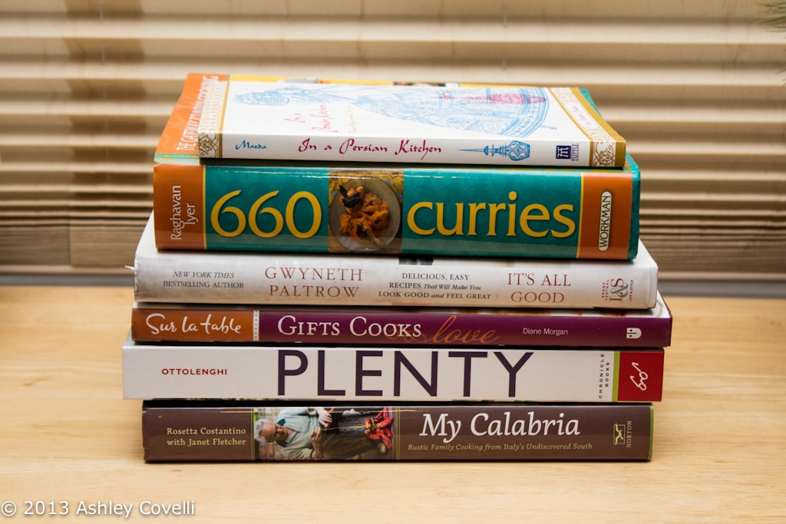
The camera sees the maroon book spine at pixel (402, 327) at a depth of 26.8 in.
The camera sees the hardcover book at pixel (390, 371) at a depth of 27.0 in.
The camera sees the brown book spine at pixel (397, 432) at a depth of 27.3 in.
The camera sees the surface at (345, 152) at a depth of 26.2 in.
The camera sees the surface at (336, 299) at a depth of 26.6 in.
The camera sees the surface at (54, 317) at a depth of 33.2 in.
